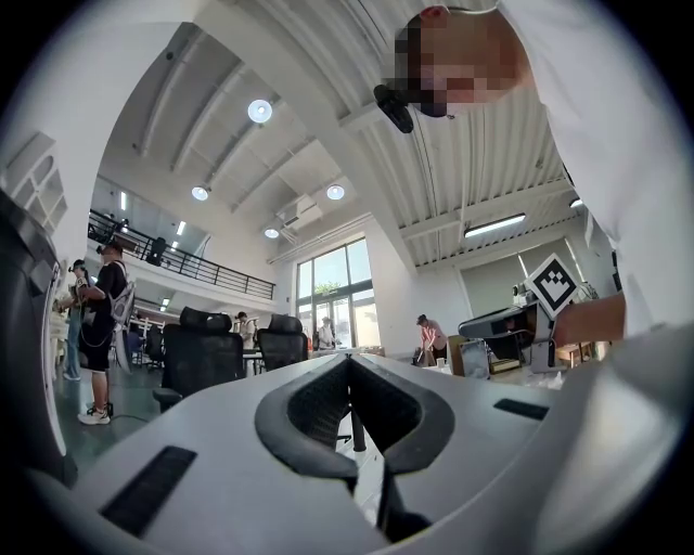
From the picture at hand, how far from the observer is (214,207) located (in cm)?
477.1

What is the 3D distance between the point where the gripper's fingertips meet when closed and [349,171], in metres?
1.709

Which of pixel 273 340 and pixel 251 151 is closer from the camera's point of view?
pixel 273 340

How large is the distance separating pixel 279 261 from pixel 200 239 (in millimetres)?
3324

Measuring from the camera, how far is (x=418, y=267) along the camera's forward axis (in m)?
4.242

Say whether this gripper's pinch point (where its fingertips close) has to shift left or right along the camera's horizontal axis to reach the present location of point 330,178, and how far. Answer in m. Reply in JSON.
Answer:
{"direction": "left", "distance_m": 0.503}

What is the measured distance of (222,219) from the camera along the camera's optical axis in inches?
200.66

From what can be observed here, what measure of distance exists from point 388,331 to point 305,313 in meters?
3.207

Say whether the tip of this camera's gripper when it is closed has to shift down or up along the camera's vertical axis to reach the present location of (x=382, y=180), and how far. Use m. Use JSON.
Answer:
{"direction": "up", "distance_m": 1.228}

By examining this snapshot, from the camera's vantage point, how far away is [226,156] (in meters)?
3.738

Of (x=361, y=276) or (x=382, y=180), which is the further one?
(x=361, y=276)

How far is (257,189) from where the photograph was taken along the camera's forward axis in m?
4.796

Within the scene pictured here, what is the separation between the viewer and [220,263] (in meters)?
4.972

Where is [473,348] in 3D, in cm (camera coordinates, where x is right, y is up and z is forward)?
(265.5, -152.9, 272.5)

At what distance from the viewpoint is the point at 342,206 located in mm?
5812

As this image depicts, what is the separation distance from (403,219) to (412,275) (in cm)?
214.3

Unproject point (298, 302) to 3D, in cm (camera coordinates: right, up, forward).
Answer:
(-183.1, -110.3, 626.0)

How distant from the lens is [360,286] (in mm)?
5215

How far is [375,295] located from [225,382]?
4259 millimetres

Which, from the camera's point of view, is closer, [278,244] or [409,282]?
[409,282]

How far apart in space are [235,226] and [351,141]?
6.160 m

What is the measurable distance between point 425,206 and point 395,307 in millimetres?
2813

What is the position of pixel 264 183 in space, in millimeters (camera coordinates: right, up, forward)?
(-2672, 3013, 4669)

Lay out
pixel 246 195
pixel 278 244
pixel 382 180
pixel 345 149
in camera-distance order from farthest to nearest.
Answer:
1. pixel 278 244
2. pixel 246 195
3. pixel 382 180
4. pixel 345 149

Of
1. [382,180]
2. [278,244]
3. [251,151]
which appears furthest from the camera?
[278,244]

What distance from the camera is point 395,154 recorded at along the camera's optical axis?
151.3cm

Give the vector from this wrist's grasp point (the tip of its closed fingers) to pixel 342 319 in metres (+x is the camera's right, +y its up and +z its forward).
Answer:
(-0.112, -1.387, 5.100)
